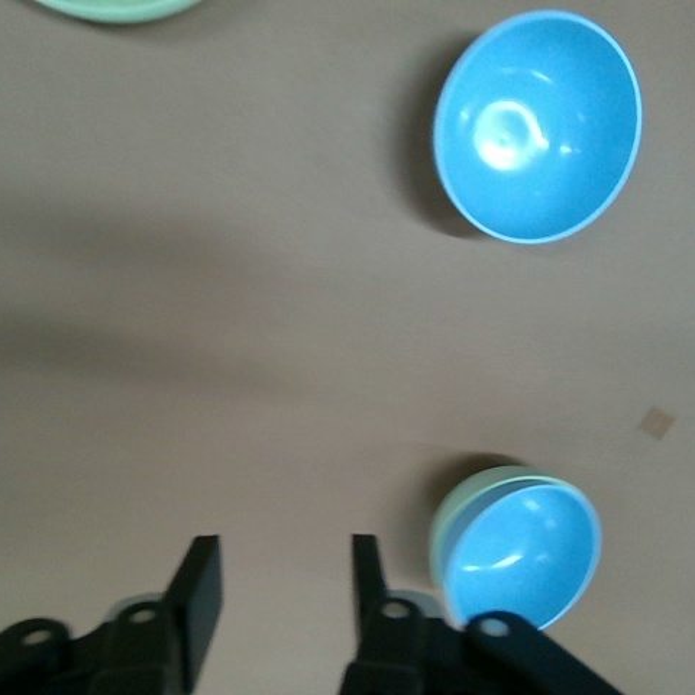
[request] Which side would I find the bowl at (537,122) on relative to my fingers, left or right?
[reply] right
[request] From the tips of the fingers, how far forward along the approach axis is the bowl at (537,122)? Give it in centimetres. Digits only.
[reply] 23.6
